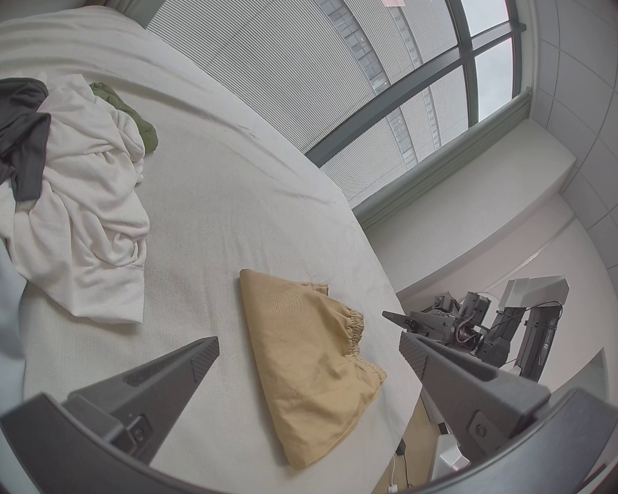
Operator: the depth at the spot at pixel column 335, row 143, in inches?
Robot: 50.5 inches.
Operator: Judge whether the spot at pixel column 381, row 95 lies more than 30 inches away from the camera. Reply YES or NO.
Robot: YES.
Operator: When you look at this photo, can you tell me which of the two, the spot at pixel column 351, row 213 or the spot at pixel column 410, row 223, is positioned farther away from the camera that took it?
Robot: The spot at pixel column 410, row 223.
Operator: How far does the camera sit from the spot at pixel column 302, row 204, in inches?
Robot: 24.2 inches.
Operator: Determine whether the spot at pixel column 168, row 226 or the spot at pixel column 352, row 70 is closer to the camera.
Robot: The spot at pixel column 168, row 226.
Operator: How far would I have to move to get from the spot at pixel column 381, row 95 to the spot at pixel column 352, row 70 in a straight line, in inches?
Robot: 12.0 inches.
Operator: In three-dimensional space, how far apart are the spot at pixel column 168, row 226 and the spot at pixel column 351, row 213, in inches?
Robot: 48.6 inches.
